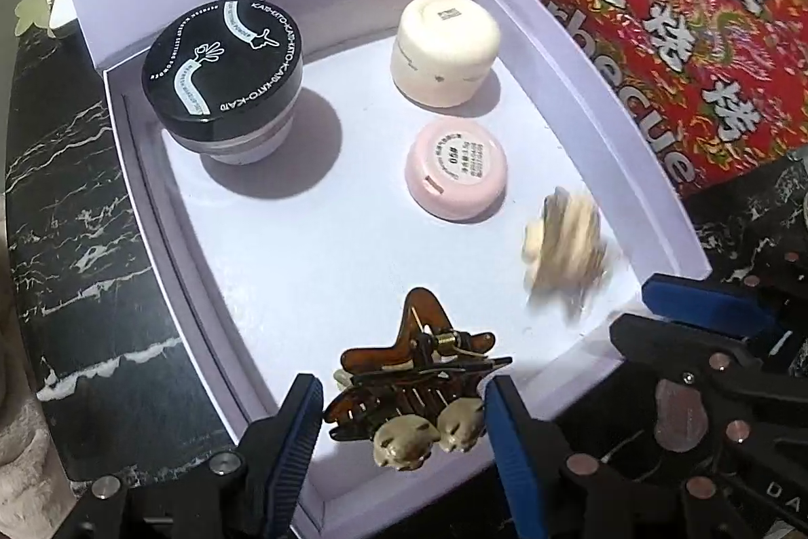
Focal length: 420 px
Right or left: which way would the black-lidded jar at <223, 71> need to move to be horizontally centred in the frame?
Right
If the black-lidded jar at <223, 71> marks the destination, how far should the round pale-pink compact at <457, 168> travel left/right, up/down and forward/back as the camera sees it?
Left 9.3 centimetres / up 2.8 centimetres / back 5.7 centimetres
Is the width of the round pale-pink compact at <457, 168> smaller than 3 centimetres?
No
